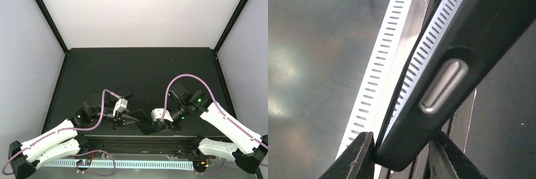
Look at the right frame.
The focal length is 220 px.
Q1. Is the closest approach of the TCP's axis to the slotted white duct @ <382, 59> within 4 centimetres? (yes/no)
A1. no

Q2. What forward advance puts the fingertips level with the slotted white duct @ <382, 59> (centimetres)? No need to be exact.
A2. 26 centimetres

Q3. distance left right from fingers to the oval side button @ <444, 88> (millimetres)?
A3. 11 millimetres right

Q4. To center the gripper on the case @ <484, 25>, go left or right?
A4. right

